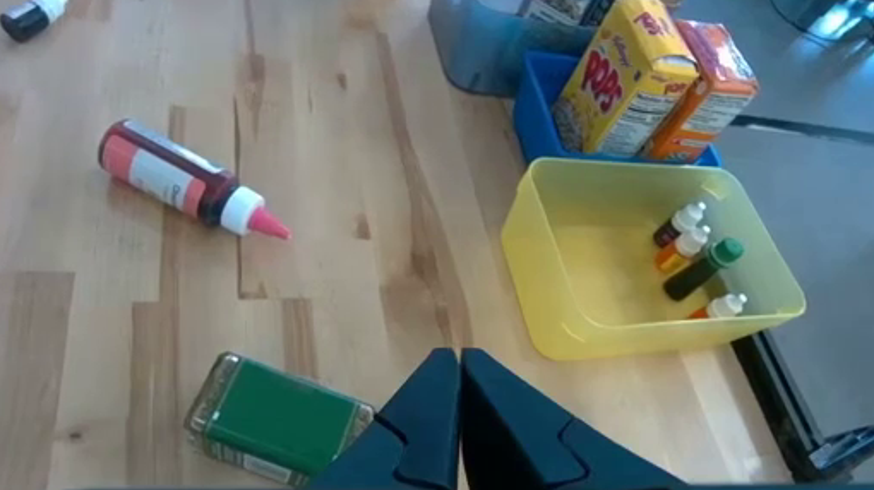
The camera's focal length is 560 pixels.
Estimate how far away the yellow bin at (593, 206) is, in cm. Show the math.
Actual size: about 18.9 cm
Opposite edges: (510, 264), (771, 239)
Apparent size = sqrt((771 - 510)^2 + (264 - 239)^2) = 262 px
Depth = focal length * actual size / apparent size = 560 * 18.9 / 262 = 40.4 cm
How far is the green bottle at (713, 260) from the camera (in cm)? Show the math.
Actual size: about 6.4 cm
Opposite edges: (669, 293), (739, 242)
Apparent size = sqrt((739 - 669)^2 + (293 - 242)^2) = 87 px
Depth = focal length * actual size / apparent size = 560 * 6.4 / 87 = 41.2 cm
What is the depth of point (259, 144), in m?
0.39
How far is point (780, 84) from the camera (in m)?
2.04
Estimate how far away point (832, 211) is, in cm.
175.8
